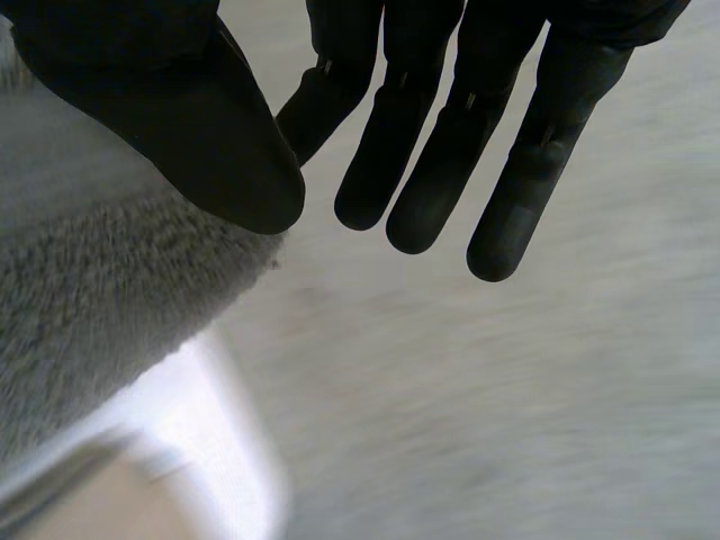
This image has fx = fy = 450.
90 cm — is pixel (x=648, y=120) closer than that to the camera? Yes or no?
yes
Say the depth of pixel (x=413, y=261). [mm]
531
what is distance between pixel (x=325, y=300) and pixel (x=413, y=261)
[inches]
4.9
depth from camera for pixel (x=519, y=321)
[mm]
514
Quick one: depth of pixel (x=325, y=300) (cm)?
57.2
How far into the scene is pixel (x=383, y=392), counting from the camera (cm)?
56.7
